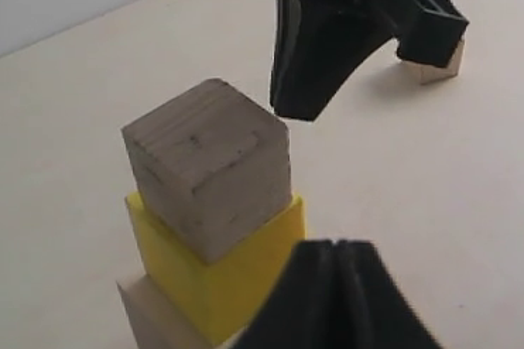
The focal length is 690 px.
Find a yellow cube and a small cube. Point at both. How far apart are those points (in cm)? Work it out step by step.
Yellow cube: pixel (218, 294), depth ≈ 31.3 cm
Small cube: pixel (209, 153), depth ≈ 27.6 cm
Difference across the image ≈ 6.6 cm
Depth difference = 31.3 − 27.6 = 3.7 cm
Distance = √(difference across the image² + depth difference²) = √(6.6² + 3.7²) = 7.6 cm
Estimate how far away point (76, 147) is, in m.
0.566
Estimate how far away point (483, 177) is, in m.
0.533
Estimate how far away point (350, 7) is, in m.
0.294
